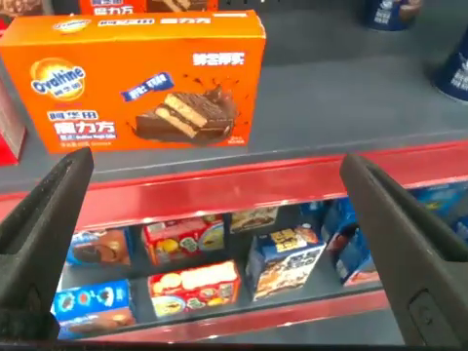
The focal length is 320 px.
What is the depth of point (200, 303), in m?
0.557
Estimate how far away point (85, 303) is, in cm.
49.9
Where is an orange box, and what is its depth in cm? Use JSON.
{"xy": [137, 81], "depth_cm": 22.1}
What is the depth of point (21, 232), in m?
0.083
